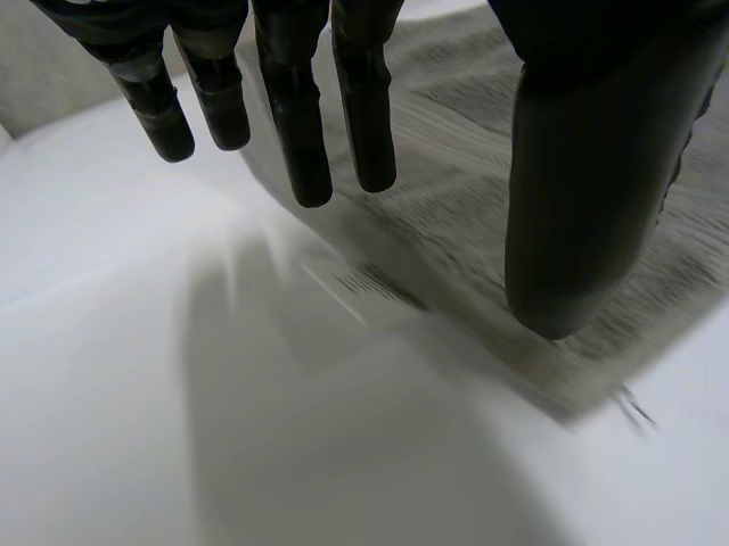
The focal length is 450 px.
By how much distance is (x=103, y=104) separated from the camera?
0.65 m

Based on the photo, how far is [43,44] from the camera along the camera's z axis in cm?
60.2

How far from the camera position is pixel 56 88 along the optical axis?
0.63 meters

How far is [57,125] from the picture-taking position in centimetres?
61.8

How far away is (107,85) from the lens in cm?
65.0
